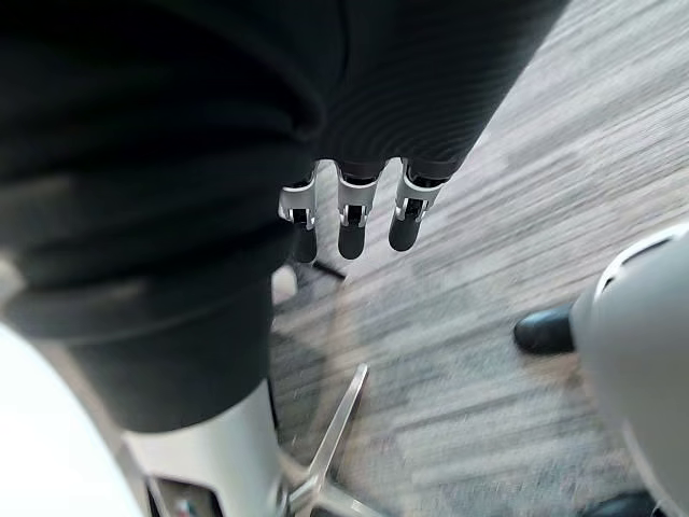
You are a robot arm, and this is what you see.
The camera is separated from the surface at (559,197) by 511 millimeters.
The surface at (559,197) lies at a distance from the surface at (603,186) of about 58 millimeters.
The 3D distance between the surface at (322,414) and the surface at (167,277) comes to 651 millimeters.
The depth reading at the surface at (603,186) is 487 millimeters.
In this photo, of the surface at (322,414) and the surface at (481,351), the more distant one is the surface at (322,414).
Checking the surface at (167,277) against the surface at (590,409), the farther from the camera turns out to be the surface at (590,409).
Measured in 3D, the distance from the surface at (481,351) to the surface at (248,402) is 541 millimeters.
